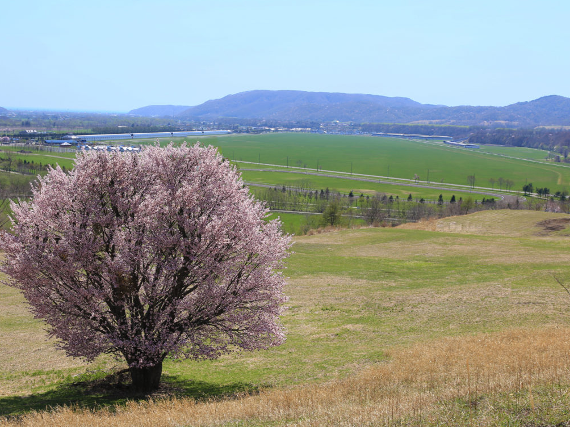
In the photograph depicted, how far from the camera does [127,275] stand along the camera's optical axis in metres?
16.1

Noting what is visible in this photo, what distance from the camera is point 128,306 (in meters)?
16.8

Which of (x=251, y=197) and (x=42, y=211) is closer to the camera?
(x=42, y=211)

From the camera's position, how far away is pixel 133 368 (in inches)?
690

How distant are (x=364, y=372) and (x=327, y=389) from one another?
343 cm

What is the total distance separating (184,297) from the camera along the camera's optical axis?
17445 mm

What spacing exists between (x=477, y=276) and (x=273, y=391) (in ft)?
84.1

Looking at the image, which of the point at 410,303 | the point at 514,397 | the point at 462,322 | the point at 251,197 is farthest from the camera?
the point at 410,303

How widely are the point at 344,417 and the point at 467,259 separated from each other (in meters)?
37.5

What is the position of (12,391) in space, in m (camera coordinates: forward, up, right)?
(18.90, -6.96, -10.63)

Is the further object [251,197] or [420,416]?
[251,197]

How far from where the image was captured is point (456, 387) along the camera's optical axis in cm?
1258

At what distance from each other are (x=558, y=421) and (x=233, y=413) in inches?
300

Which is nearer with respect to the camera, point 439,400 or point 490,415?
point 490,415

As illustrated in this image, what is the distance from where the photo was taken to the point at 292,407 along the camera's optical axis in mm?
12635

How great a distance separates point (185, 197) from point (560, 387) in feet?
38.7

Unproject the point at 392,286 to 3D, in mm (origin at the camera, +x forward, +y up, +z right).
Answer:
(36073, -5402, 7880)

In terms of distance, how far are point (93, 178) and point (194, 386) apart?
867cm

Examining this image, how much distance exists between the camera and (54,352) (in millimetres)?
24202

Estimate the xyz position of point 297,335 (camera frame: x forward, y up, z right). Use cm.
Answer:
(2558, -643, 64)

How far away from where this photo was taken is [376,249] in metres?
55.2

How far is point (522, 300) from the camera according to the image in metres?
28.2

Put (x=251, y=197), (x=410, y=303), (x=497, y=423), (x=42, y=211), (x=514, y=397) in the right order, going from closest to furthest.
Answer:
1. (x=497, y=423)
2. (x=514, y=397)
3. (x=42, y=211)
4. (x=251, y=197)
5. (x=410, y=303)
